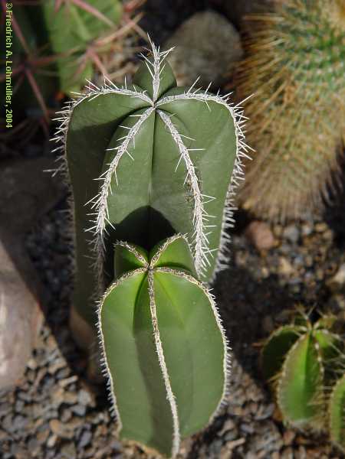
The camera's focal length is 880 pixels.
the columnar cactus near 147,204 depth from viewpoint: 0.508 meters.
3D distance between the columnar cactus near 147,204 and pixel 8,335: 0.201 meters.
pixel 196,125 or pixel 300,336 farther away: Pixel 300,336.
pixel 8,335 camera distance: 0.651 meters.
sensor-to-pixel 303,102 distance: 0.667 meters.
